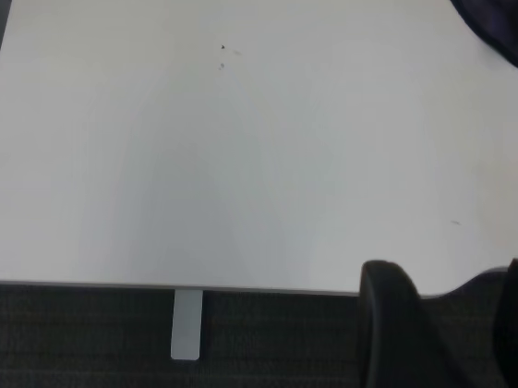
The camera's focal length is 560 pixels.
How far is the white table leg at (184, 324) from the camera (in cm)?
130.7
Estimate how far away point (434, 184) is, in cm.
50.1
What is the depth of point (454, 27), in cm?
56.5
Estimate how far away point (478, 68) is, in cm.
54.6
